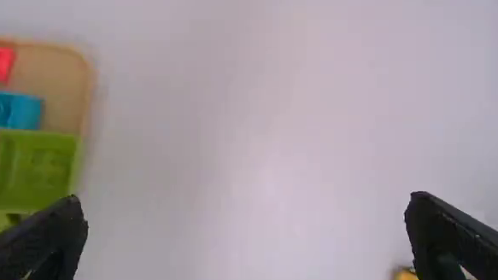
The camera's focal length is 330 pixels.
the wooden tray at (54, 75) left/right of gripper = left
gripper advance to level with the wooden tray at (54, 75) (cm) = 22.0
